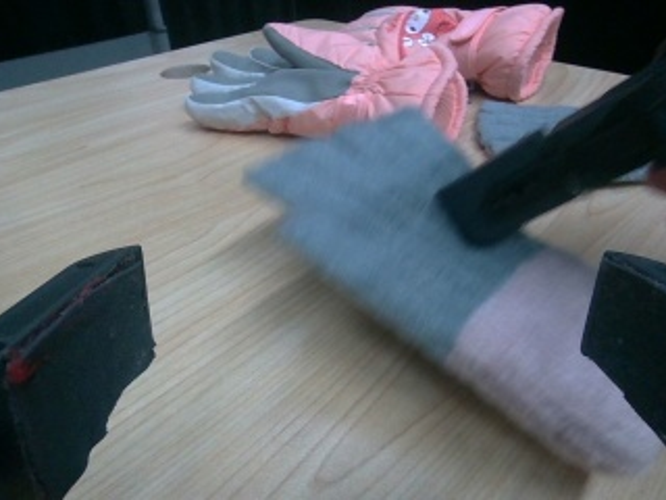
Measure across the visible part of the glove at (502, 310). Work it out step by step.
Real size ≈ 15.9 cm
Endpoints: (312, 140), (656, 449)
Apparent size = √((656 − 312)² + (449 − 140)²) = 462 px
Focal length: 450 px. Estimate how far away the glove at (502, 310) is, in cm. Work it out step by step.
Distance = focal length × real size / apparent size = 450 × 15.9 / 462 = 15.5 cm
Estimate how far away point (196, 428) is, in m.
0.142
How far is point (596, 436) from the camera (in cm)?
12.0
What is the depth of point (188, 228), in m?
0.231
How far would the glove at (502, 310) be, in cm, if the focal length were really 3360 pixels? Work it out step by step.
Distance = focal length × real size / apparent size = 3360 × 15.9 / 462 = 115.6 cm
